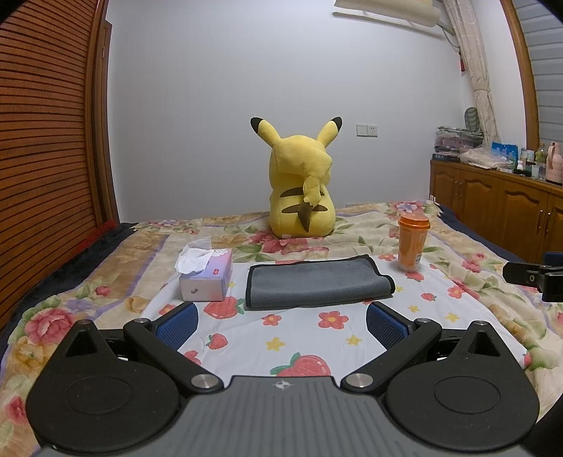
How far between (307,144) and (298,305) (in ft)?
1.865

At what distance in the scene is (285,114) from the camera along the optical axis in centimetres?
170.0

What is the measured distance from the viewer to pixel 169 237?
0.911 meters

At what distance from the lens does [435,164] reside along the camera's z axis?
1.818 metres

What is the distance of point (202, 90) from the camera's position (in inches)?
61.87

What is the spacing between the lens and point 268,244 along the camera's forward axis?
2.783 ft

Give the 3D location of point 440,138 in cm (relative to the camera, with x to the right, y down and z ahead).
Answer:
(125.3, -84.0, 171.2)

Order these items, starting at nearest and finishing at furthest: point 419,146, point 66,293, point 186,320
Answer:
1. point 186,320
2. point 66,293
3. point 419,146

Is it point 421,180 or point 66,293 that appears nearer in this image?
point 66,293

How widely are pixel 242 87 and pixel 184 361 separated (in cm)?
192.3

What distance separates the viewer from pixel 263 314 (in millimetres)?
470

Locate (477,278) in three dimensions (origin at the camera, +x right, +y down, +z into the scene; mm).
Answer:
(514, 94, 553)

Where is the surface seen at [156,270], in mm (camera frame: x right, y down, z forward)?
(-362, 76, 676)

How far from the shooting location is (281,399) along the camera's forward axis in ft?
0.176

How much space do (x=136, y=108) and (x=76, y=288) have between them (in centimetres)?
165.2

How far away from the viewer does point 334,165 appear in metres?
1.863

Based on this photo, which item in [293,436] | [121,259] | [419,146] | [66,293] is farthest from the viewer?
[419,146]

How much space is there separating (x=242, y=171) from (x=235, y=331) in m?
1.555

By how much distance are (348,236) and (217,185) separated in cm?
123.7

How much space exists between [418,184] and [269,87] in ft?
4.632

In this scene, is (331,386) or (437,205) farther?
(437,205)

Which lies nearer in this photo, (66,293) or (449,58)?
(66,293)

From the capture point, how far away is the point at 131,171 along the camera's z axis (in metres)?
1.720
